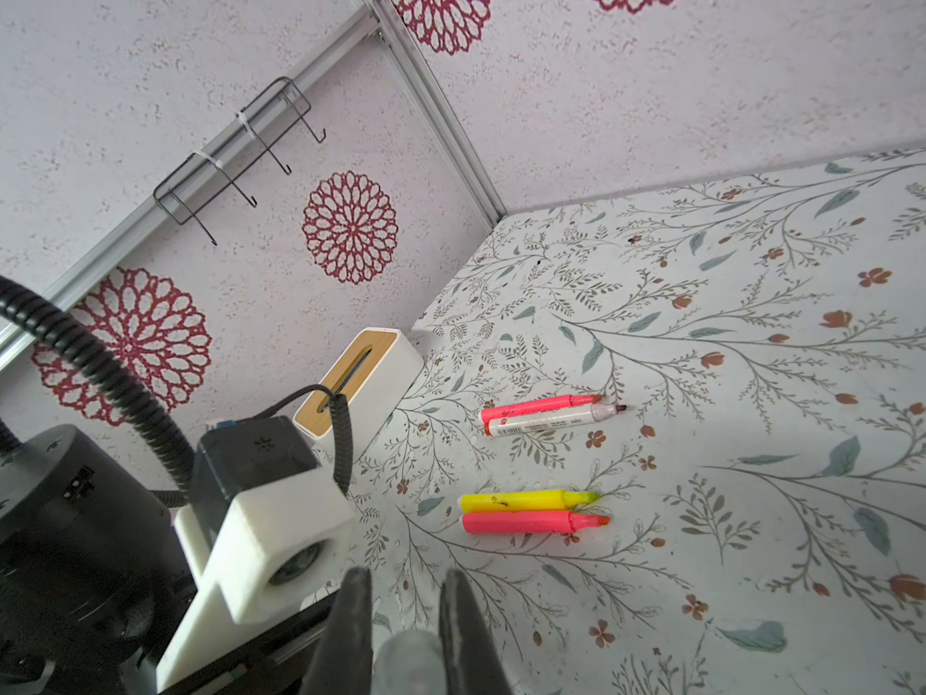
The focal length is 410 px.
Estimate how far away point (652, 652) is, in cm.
23.5
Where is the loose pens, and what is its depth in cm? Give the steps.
Location: (530, 522)
Endpoints: (462, 522), (608, 522)
Size in pixels = 608 − 462 = 146 px
Actual size ≈ 11.5 cm
Distance = focal length × actual size ÷ size in pixels = 410 × 11.5 ÷ 146 = 32.3 cm
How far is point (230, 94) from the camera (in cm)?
58.1
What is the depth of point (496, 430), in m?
0.406
